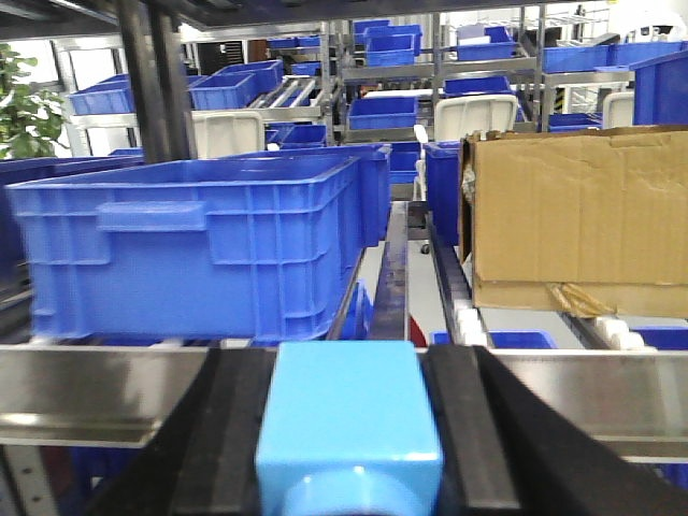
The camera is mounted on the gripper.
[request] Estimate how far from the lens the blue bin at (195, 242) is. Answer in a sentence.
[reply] The distance from the camera to the blue bin at (195, 242) is 0.519 metres.
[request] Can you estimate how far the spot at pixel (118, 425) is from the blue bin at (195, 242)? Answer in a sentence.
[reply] The actual distance between the blue bin at (195, 242) and the spot at pixel (118, 425) is close to 0.180 metres.
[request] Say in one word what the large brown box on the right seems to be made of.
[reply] Cardboard
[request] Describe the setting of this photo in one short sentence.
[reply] It looks like a warehouse or workshop with metal racks full of containers.
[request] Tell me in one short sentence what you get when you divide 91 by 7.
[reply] Dividing 91 by 7 gives 13.
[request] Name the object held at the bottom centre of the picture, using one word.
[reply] Block
